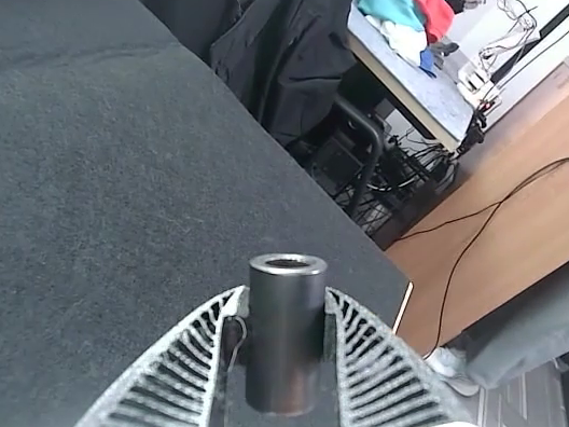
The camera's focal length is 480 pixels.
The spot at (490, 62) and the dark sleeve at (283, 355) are forty-three inches apart.
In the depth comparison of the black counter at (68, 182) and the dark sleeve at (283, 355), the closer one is the dark sleeve.
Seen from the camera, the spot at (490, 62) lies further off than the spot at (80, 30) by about twenty-seven inches.
